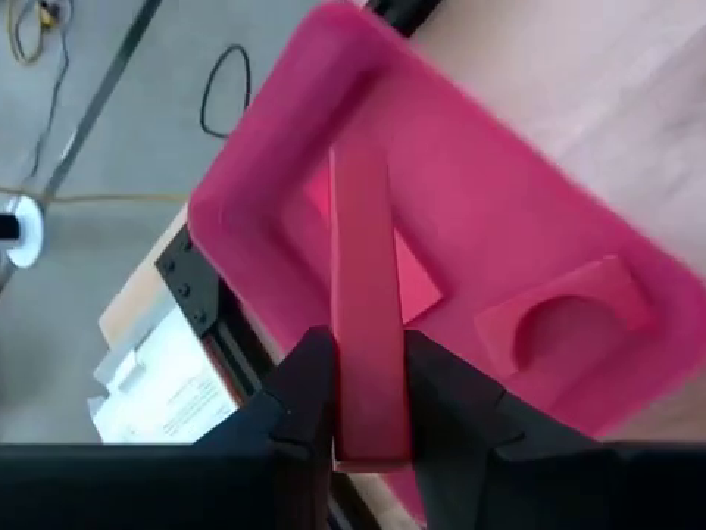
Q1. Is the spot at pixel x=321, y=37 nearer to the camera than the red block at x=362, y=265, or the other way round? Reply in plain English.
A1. That's the red block at x=362, y=265.

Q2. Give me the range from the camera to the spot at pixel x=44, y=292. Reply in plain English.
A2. The depth is 1.860 m.

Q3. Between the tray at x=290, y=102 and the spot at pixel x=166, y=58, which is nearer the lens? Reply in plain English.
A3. The tray at x=290, y=102 is closest.

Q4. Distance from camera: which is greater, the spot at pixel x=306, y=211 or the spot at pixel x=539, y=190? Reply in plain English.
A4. the spot at pixel x=306, y=211

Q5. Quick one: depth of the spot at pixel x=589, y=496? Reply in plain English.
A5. 0.041 m.

